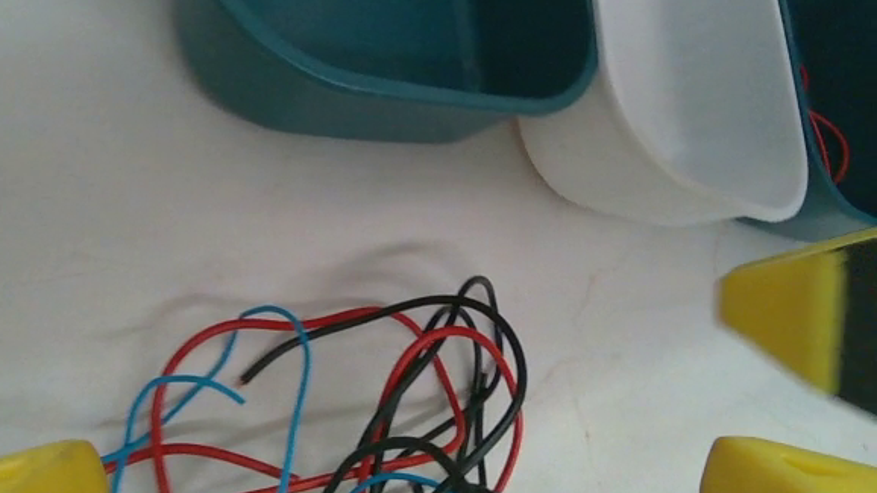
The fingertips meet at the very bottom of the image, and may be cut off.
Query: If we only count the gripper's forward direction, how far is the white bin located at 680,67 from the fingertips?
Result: about 12.6 inches
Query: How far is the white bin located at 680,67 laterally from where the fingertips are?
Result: 7.0 inches right
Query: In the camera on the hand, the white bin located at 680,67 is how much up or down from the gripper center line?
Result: 0.5 inches up
